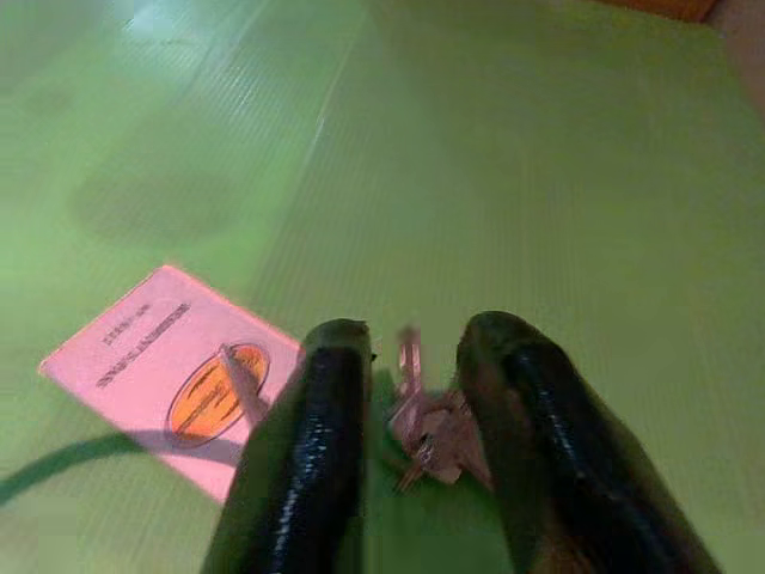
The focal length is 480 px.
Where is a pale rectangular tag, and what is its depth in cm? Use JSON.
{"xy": [169, 371], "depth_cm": 15.7}
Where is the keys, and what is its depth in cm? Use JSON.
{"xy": [428, 431], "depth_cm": 15.2}
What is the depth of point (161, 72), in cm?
24.9
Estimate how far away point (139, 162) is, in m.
0.210
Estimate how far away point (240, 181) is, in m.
0.214
